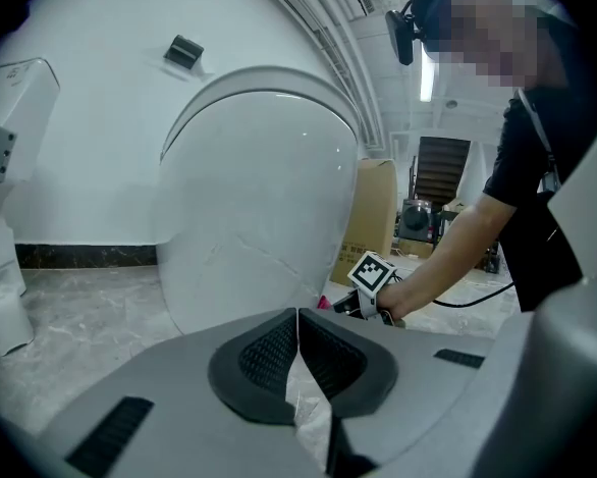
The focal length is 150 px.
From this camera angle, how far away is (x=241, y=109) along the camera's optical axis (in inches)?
5.67

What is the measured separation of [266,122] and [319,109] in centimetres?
7.0

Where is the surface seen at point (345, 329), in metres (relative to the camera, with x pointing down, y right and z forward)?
(0.047, 0.024, 0.072)

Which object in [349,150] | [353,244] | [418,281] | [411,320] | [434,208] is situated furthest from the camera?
[434,208]

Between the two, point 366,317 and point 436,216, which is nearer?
point 366,317

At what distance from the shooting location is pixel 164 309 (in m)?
0.320

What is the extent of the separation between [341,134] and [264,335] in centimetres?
23.8

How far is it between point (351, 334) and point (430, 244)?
3393 millimetres

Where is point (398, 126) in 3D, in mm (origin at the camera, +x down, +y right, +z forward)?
(-2407, 2181, 2514)

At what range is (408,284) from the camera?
0.235m

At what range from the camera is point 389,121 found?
8.360 feet

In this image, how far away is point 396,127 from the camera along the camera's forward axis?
254.7 cm

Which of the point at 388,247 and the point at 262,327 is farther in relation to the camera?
the point at 388,247

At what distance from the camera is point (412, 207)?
8.828ft

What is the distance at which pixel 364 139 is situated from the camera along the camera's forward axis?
3.014m

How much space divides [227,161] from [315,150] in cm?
10.6

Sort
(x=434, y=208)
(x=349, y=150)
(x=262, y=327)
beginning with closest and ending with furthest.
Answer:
1. (x=262, y=327)
2. (x=349, y=150)
3. (x=434, y=208)

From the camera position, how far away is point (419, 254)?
2484mm

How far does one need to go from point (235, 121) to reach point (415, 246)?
3.315 m

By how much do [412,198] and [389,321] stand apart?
4.699m

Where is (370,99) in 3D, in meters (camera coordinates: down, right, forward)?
(-2.269, 1.181, 1.832)

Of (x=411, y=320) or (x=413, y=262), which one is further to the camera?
(x=413, y=262)

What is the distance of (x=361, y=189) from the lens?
68.8cm
